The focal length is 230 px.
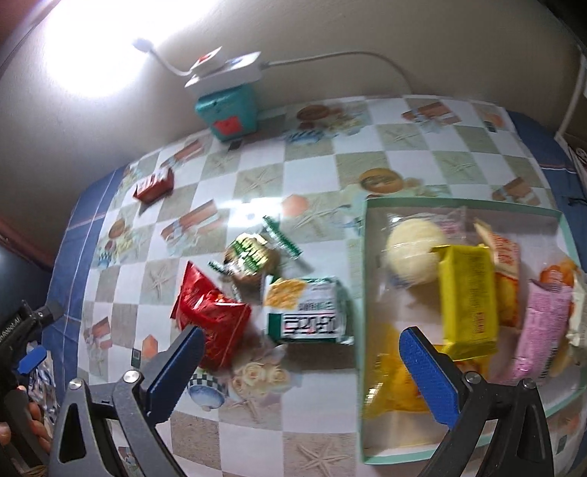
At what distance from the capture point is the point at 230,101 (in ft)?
0.914

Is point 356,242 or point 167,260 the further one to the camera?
point 167,260

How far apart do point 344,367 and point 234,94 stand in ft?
1.143

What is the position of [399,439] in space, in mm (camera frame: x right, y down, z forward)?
(89, 165, 125)

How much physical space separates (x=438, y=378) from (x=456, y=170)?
0.265 meters

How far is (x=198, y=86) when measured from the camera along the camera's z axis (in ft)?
0.871

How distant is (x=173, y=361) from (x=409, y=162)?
29.7 centimetres

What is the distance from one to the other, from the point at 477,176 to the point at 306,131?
243 mm

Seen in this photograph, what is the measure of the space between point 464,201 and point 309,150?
0.654 feet

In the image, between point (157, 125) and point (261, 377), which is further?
point (157, 125)

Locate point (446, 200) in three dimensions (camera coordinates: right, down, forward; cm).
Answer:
(14.4, -3.9, 18.6)

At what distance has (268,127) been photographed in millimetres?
344

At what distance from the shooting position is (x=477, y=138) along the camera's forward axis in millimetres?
247

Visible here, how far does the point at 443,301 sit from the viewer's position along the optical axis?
0.133 meters

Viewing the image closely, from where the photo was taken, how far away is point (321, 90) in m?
0.333

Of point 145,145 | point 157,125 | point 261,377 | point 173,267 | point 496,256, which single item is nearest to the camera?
point 496,256

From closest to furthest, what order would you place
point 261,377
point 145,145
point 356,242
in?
1. point 261,377
2. point 356,242
3. point 145,145

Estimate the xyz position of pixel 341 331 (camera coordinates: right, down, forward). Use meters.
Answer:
(0.037, 0.071, 0.167)

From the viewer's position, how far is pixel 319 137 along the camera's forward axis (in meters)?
0.304

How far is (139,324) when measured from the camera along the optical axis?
0.769 feet

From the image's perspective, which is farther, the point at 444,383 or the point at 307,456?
the point at 307,456

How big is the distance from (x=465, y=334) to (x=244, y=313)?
17.0 centimetres

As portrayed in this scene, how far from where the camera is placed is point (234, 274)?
214 millimetres
